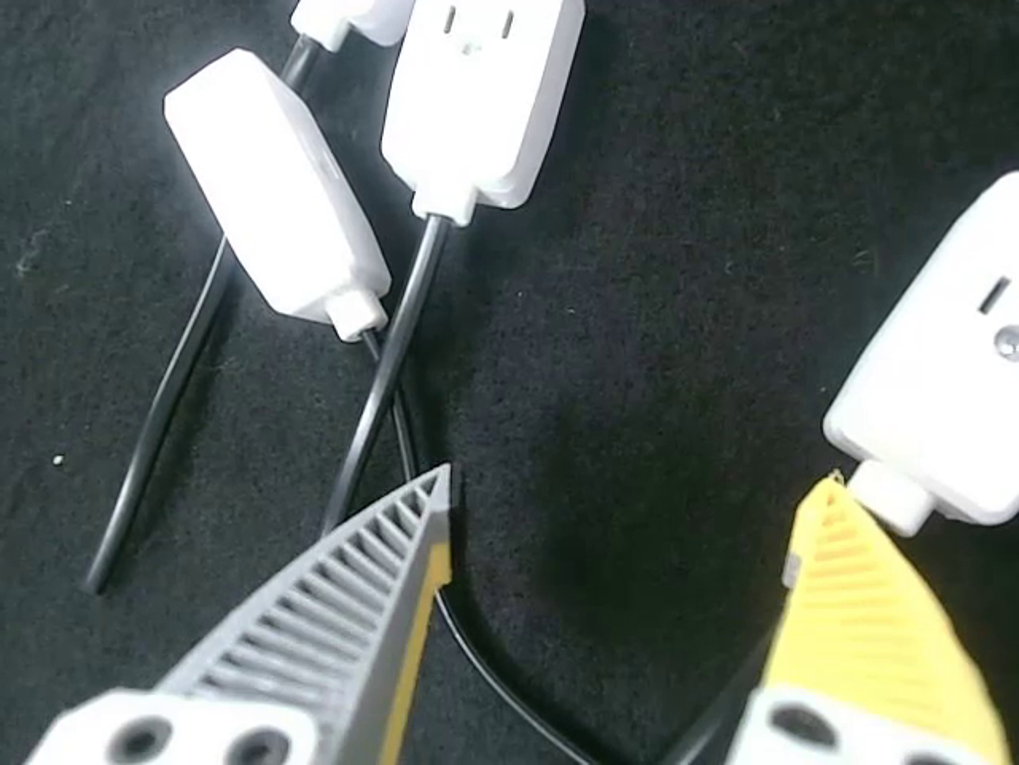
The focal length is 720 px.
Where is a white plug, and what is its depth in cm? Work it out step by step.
Location: (483, 70)
Edge pixels: (394, 81), (555, 121)
Size in pixels = √((555 - 394)² + (121 - 81)²) = 166 px
True size ≈ 3.2 cm
Distance = focal length × true size / size in pixels = 720 × 3.2 / 166 = 13.9 cm
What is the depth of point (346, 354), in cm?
15.9
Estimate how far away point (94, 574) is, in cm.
16.3
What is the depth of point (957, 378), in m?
0.112
